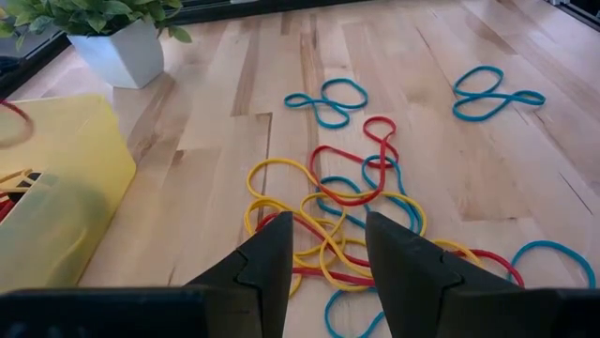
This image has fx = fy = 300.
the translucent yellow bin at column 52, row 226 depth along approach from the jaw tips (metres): 0.057
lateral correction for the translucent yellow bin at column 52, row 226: left
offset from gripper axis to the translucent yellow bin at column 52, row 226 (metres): left 0.156, down 0.035
